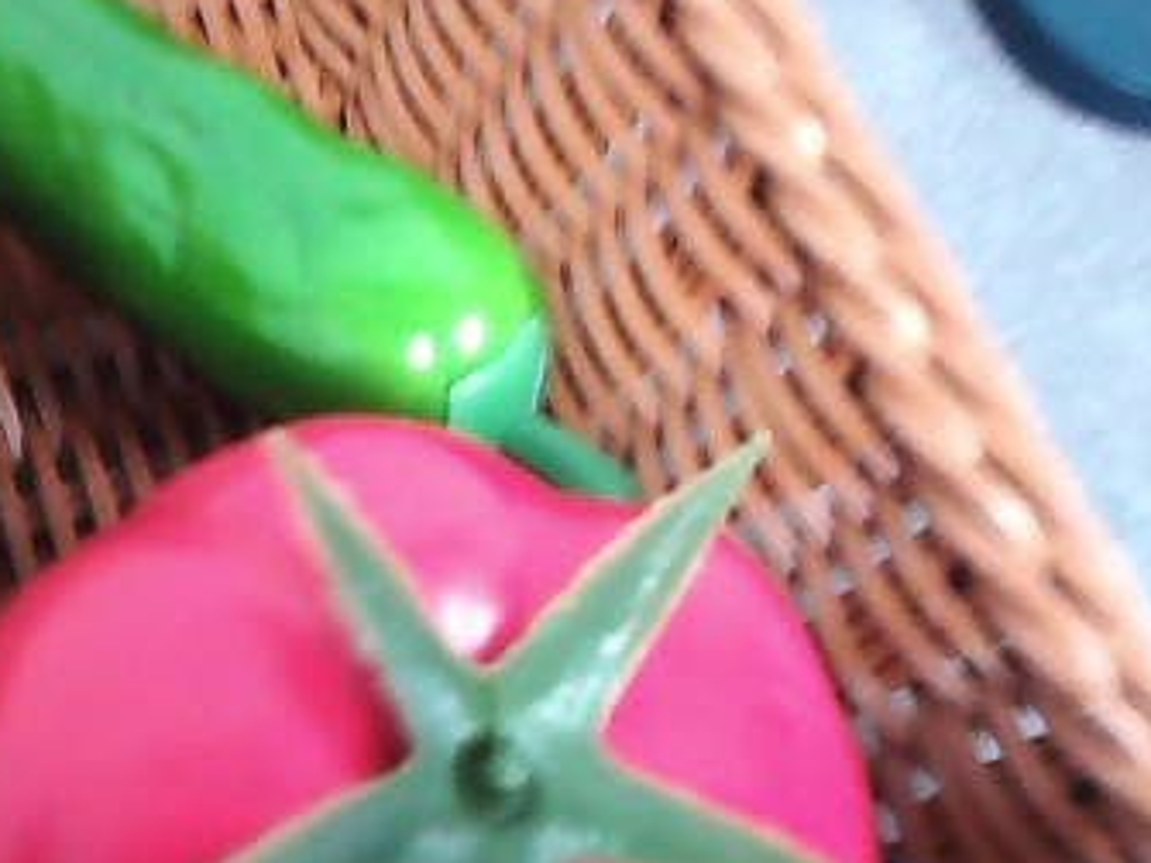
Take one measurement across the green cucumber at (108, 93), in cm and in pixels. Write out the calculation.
True size ~ 2.8 cm
Endpoints: (25, 217), (158, 21)
Size in pixels = sqrt((158 - 25)**2 + (217 - 21)**2) = 237 px
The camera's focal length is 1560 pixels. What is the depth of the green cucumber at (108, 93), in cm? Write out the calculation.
Depth = focal length * true size / size in pixels = 1560 * 2.8 / 237 = 18.4 cm
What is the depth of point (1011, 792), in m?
0.137
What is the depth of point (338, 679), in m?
0.107
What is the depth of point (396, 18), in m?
0.199
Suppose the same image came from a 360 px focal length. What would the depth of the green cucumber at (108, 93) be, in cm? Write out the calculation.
Depth = focal length * true size / size in pixels = 360 * 2.8 / 237 = 4.3 cm
